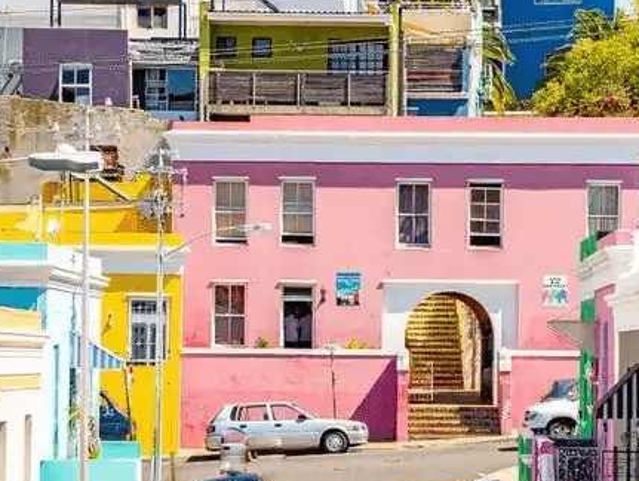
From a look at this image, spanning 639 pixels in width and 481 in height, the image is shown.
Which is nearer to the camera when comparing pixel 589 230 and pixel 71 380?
pixel 71 380

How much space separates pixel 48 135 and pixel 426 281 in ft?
40.9

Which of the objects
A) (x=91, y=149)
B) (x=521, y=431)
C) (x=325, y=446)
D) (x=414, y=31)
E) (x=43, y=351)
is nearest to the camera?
(x=43, y=351)

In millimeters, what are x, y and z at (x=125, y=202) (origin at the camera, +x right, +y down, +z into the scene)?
(-4841, -942, 57848)

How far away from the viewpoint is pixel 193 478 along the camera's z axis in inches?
1933

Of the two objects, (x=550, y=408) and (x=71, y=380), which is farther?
(x=550, y=408)

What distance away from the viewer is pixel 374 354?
55.6m

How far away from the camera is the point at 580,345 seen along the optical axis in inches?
1573

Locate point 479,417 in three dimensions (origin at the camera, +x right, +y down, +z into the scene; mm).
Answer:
(3844, 4253, 55879)

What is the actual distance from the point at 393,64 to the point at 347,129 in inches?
580

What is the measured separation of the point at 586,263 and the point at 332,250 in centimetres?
1800

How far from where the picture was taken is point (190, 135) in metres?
56.1

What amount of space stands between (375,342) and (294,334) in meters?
2.01

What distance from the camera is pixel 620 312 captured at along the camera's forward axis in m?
33.5

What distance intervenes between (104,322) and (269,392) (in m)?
4.58

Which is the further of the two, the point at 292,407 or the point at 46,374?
the point at 292,407

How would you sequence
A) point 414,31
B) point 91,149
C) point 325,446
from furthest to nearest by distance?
point 414,31 > point 91,149 > point 325,446

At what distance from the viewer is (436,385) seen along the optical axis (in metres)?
60.3

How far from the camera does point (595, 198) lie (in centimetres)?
5657

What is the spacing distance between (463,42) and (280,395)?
22519mm

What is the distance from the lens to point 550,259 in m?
56.5

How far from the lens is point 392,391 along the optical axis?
5532 centimetres

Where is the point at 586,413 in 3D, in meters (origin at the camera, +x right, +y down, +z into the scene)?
(4.74, 3.07, 41.37)
